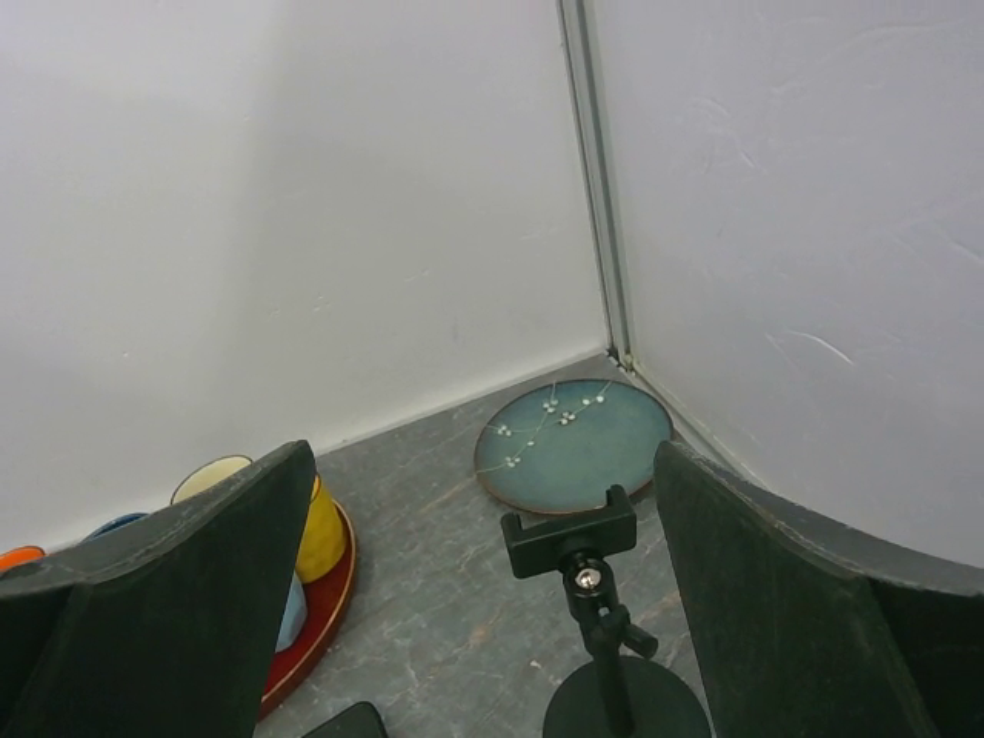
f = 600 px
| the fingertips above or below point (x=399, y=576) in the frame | above |
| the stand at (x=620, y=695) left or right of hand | right |
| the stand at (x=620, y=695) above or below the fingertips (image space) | below |
